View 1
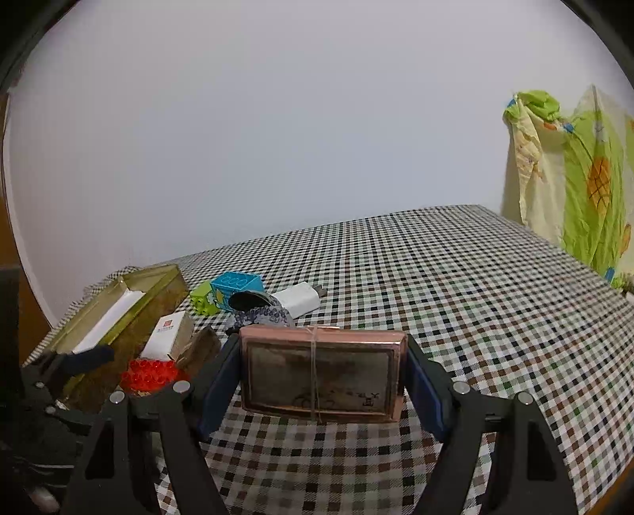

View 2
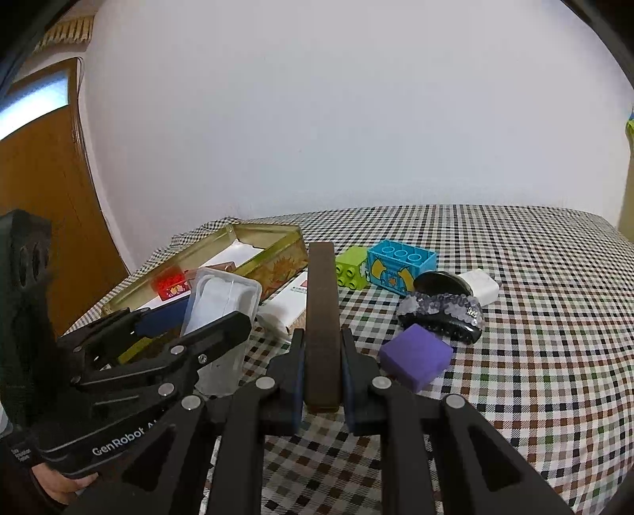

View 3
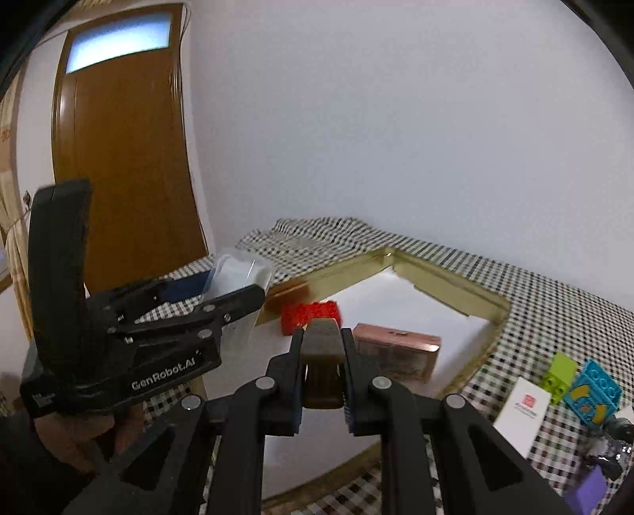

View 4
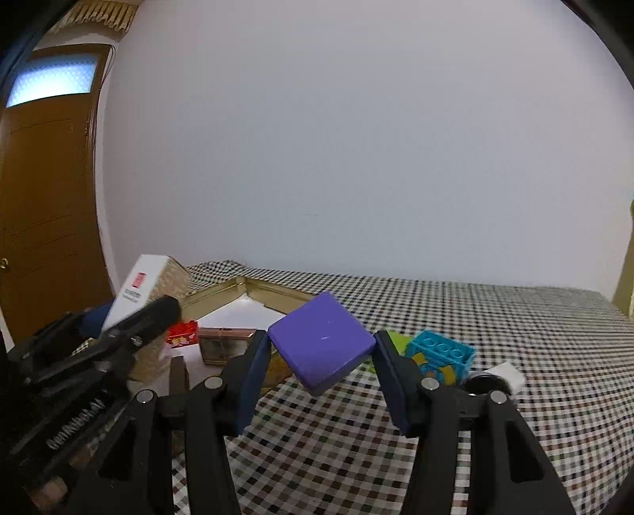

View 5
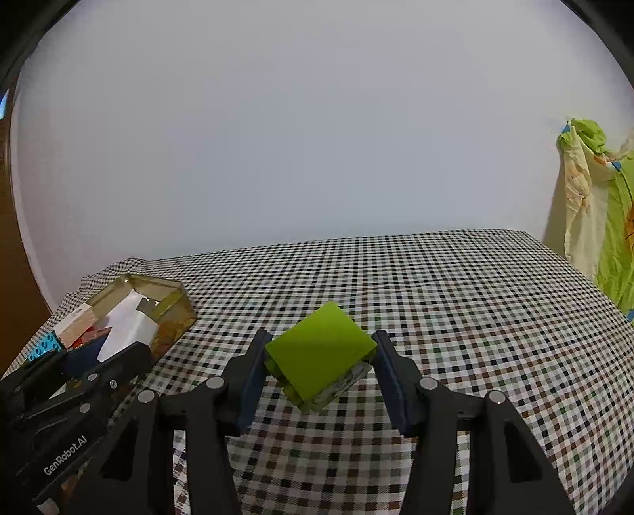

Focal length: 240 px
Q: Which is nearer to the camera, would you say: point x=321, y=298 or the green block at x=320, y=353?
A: The green block at x=320, y=353.
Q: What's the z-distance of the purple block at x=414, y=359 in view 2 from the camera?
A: Around 5.6 inches.
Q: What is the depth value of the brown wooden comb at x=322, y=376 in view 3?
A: Around 3.6 inches.
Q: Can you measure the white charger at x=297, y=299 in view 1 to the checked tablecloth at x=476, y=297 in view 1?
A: Around 7.4 inches.
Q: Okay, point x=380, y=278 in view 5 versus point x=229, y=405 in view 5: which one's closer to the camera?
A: Point x=229, y=405 in view 5.
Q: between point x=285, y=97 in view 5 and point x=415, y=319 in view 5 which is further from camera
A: Point x=285, y=97 in view 5.
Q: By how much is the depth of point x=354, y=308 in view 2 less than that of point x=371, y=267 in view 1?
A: 3.3 inches.
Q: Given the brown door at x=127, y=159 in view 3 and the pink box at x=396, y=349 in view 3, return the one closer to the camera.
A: The pink box.
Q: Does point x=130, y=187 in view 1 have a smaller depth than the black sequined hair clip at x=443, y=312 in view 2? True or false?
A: False.
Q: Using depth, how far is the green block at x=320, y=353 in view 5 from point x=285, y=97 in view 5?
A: Around 15.9 inches.
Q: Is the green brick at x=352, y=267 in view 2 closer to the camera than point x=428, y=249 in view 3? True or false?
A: True.
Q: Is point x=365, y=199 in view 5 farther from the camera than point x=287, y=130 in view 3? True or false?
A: False.
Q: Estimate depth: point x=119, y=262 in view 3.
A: Around 35.0 inches.
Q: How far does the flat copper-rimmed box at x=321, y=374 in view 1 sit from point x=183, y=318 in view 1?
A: Around 8.2 inches.
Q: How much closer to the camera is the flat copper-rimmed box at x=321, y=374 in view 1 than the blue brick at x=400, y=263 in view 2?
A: 4.6 inches.
